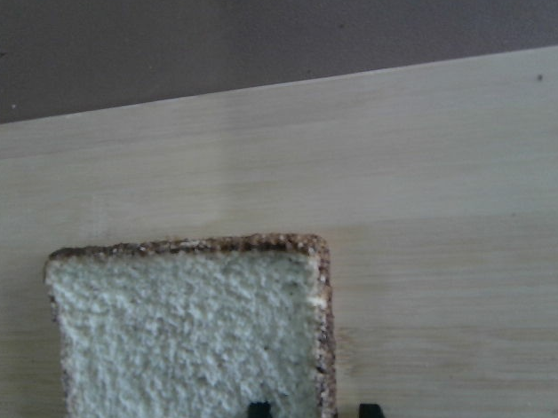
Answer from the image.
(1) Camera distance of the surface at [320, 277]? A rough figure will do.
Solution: Around 14 cm
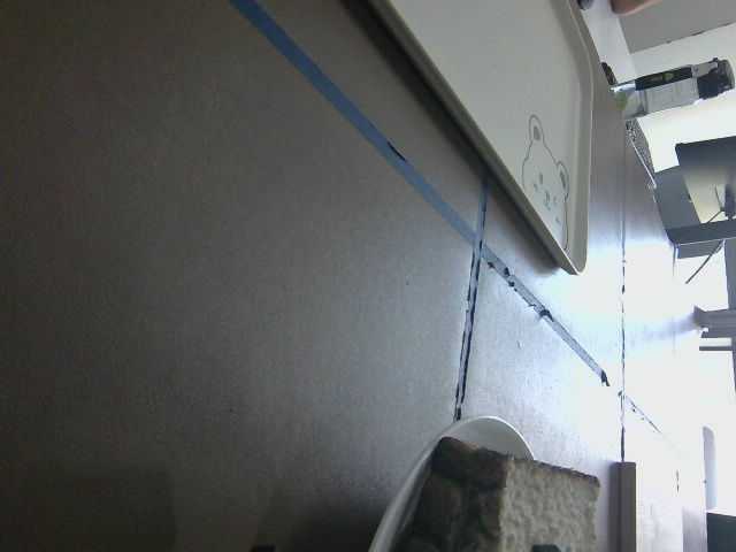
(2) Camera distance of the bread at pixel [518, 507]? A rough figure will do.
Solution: Around 20 cm
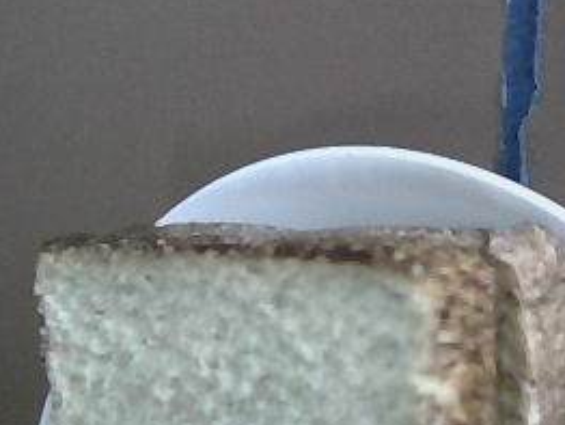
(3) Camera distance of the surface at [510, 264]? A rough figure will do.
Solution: Around 16 cm
